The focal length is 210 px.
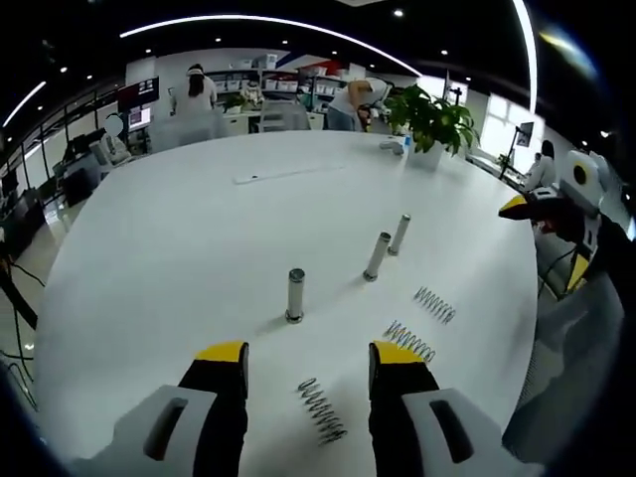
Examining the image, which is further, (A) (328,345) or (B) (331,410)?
(A) (328,345)

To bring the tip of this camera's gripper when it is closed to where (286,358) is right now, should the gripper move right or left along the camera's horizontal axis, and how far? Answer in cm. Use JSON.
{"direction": "left", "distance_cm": 2.5}

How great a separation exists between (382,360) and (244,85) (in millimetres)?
5311

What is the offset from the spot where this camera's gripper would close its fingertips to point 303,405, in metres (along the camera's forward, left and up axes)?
(0.006, 0.011, -0.057)

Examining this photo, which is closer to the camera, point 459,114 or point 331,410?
point 331,410

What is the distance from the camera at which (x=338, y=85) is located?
427.1 centimetres

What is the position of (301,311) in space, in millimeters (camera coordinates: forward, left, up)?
(178, 10, -56)

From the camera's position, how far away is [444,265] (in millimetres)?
259

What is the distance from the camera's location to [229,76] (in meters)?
3.325

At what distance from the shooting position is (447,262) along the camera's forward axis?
0.265 metres

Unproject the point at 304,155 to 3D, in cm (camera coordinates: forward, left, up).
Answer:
(60.5, 2.7, 28.4)

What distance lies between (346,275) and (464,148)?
3.707 meters

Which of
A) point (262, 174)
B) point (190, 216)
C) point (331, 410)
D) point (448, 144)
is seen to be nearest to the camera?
point (331, 410)

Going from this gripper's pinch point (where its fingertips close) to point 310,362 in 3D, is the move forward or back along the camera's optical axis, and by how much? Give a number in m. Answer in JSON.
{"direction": "forward", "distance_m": 0.036}

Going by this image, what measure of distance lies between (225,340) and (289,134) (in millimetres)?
996

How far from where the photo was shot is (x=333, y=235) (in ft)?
0.948

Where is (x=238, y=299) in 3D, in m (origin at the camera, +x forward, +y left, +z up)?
(0.192, 0.073, -0.050)

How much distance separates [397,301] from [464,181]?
2.722 feet

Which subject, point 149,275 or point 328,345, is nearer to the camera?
point 328,345

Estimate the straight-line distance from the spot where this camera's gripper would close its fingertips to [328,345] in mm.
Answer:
56

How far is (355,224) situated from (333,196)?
9.6cm

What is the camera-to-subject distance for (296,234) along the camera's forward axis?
0.928ft

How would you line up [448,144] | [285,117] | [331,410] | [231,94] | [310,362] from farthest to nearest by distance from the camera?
[231,94]
[285,117]
[448,144]
[310,362]
[331,410]

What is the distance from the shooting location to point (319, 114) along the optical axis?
8.990 ft

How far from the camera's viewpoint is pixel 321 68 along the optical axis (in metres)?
3.900

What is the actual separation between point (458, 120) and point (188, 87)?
2251 millimetres

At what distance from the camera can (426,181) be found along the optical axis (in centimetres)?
57.0
